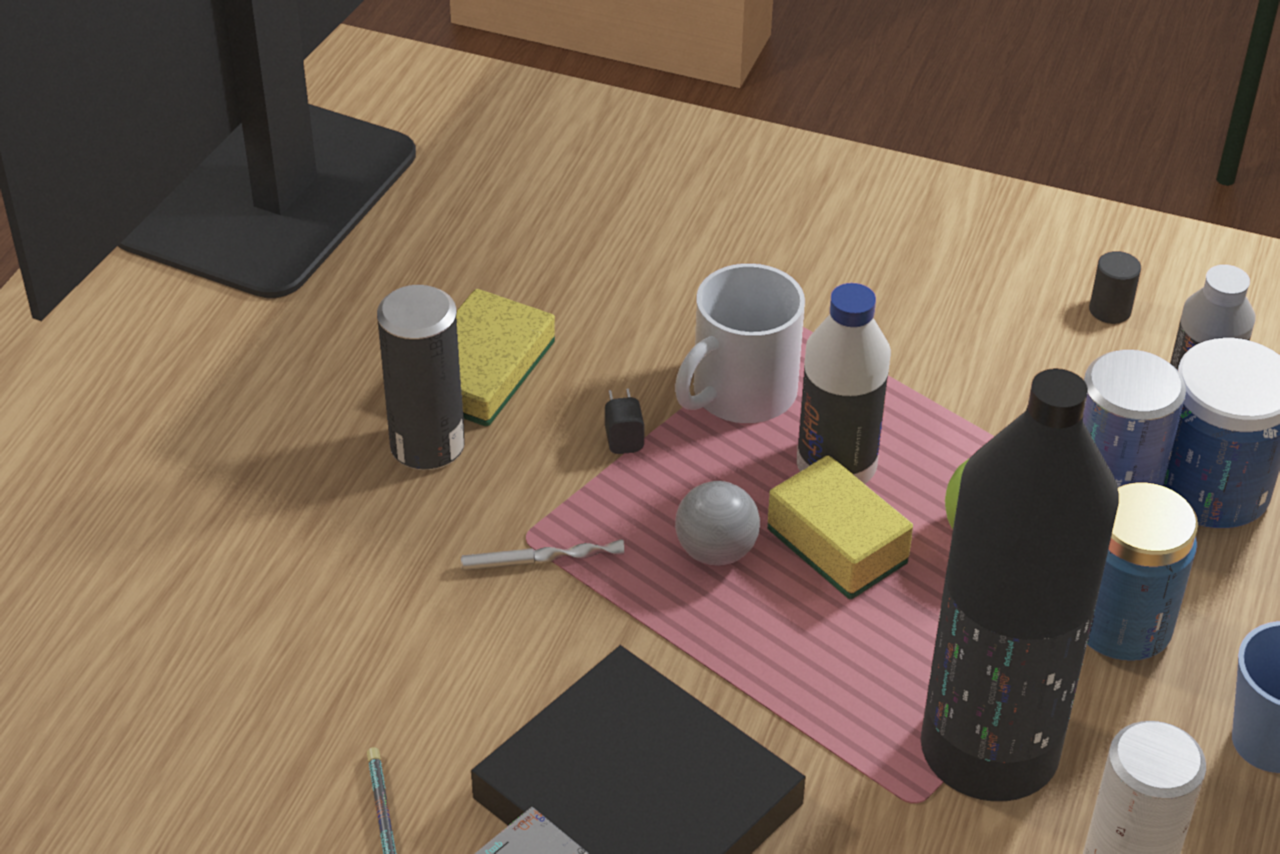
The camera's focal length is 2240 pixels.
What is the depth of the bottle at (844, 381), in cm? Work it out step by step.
Real size ≈ 5.6 cm
Endpoints: (803, 377), (886, 386)
Size in pixels = √((886 - 803)² + (386 - 377)²) = 83 px
Depth = focal length · real size / size in pixels = 2240 · 5.6 / 83 = 151.1 cm
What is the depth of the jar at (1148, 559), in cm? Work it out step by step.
Real size ≈ 11.6 cm
Endpoints: (1129, 659), (1163, 487)
Size in pixels = √((1163 - 1129)² + (659 - 487)²) = 175 px
Depth = focal length · real size / size in pixels = 2240 · 11.6 / 175 = 148.5 cm
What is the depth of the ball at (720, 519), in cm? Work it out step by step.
Real size ≈ 5.5 cm
Endpoints: (688, 553), (746, 494)
Size in pixels = √((746 - 688)² + (553 - 494)²) = 83 px
Depth = focal length · real size / size in pixels = 2240 · 5.5 / 83 = 148.4 cm
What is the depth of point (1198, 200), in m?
3.31
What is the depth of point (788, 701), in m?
1.44
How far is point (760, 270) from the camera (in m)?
1.61
